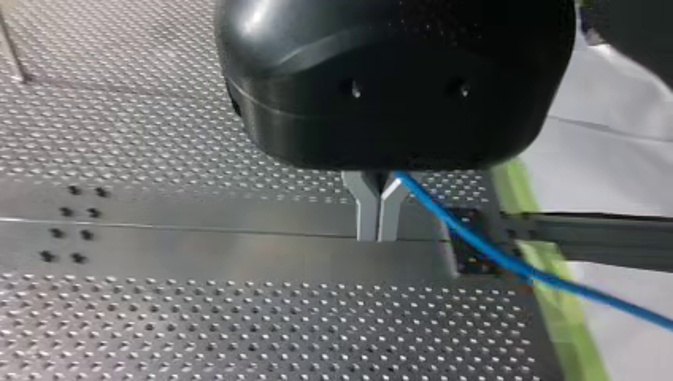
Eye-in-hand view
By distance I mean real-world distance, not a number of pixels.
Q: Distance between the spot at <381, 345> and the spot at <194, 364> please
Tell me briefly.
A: 184 mm or so.
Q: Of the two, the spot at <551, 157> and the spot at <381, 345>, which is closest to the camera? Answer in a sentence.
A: The spot at <381, 345> is nearer.
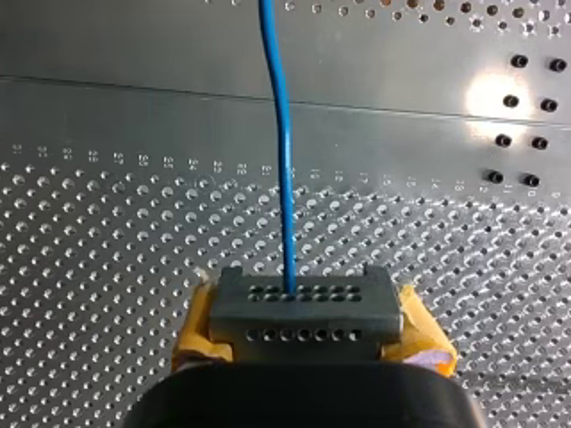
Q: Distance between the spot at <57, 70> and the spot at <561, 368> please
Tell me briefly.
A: 501 mm or so.
